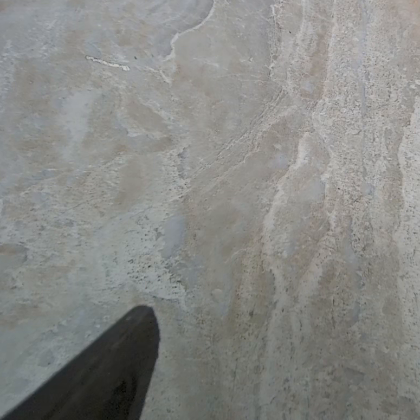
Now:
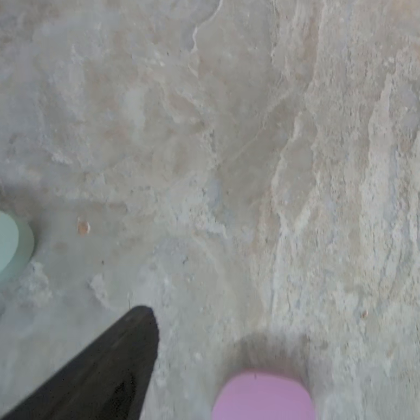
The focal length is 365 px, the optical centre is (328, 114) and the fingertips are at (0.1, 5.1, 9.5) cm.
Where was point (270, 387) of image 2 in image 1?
out of view
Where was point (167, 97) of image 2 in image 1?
[124, 105]
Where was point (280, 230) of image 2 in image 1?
[275, 297]
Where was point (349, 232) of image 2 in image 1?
[383, 303]
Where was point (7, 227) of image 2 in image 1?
out of view
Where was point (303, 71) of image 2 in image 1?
[310, 87]
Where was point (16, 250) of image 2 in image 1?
out of view
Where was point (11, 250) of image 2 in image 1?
out of view
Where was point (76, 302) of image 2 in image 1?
out of view
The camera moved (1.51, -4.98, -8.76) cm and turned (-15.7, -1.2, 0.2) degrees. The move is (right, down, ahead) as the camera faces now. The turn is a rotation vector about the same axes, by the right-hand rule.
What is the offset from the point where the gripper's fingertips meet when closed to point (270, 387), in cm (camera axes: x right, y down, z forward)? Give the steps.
Same point in image 1: out of view, so can't triangulate
Estimated depth ≈ 23.4 cm
Right of the camera ≈ -3.7 cm
Down from the camera ≈ 16.3 cm
Offset = (right, down, depth) - fingertips = (-3.7, 16.3, 23.4) - (0.1, 5.1, 9.5) = (-3.8, 11.2, 13.9) cm
Between the fingers? no
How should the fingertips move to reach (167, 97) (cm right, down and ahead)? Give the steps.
Same point in image 1: (124, 105)
Lens distortion: small
Without the rotation = (124, 105) rotated by (15.7, 1.2, -0.2) degrees = (125, 3)
Parallax in y = 3 - 97 = -94 px
Pixels from centre = 3 - 114 = -111 px
Depth = (focal length · move down - pixels from centre · move ahead) / parallax = (365 · (-4.98) - (-111) · (-8.76)) / (-94) = (-1817.7 - 972.36) / (-94) = -2790.06 / (-94) = 29.7 cm
Right of the camera = (x - centre x) · depth / focal length = (167 - 328) · 29.7 / 365 = -13.1 cm
Down from the camera = (y - centre y) · depth / focal length = (97 - 114) · 29.7 / 365 = -1.4 cm
Offset = (right, down, depth) - fingertips = (-13.1, -1.4, 29.7) - (0.1, 5.1, 9.5) = (-13.2, -6.5, 20.2) cm
Between the fingers? no
